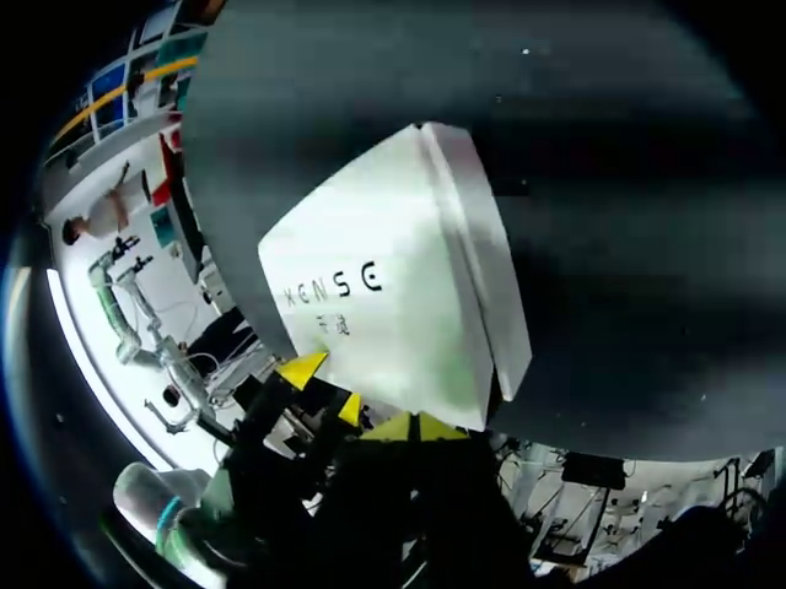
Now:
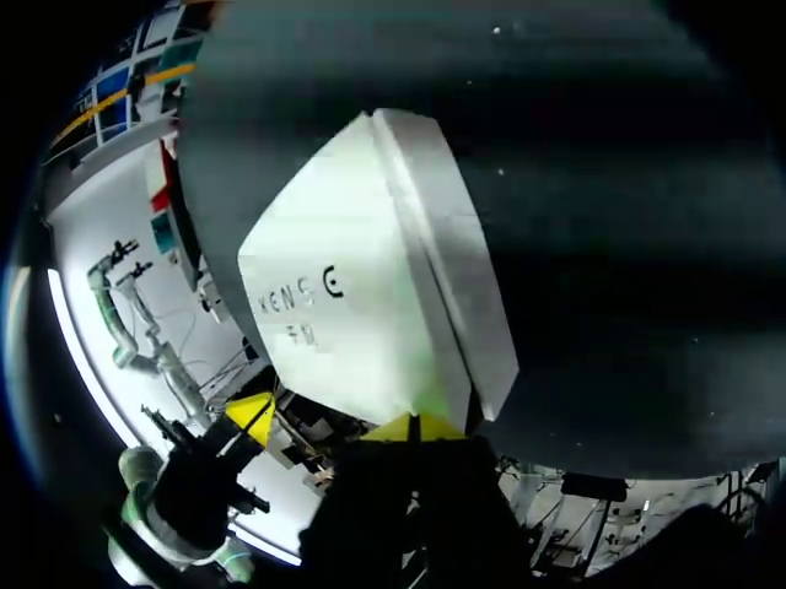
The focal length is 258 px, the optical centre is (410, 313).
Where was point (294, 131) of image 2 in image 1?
[322, 134]
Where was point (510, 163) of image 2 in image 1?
[535, 185]
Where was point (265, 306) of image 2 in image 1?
[292, 297]
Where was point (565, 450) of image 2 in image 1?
[570, 430]
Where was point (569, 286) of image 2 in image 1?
[578, 288]
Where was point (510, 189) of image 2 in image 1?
[533, 206]
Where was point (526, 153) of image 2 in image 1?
[549, 177]
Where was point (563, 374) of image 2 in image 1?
[570, 361]
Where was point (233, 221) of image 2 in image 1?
[248, 216]
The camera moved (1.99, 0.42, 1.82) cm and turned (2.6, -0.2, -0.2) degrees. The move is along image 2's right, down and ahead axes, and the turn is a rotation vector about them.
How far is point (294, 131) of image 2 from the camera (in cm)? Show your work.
Match in image 1: (322, 134)
Lens distortion: too large to triangulate
Depth ≈ 13.8 cm
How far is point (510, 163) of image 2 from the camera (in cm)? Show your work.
Match in image 1: (535, 185)
Lens distortion: too large to triangulate
Depth ≈ 8.7 cm
